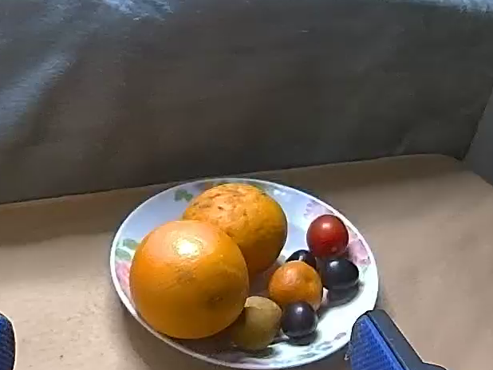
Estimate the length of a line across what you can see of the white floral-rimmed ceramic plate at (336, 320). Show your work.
True size ≈ 17.6 cm
Edges: (111, 251), (377, 295)
Apparent size = sqrt((377 - 111)^2 + (295 - 251)^2) = 270 px
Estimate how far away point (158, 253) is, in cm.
24.6
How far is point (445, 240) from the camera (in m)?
0.382
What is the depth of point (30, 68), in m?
0.313
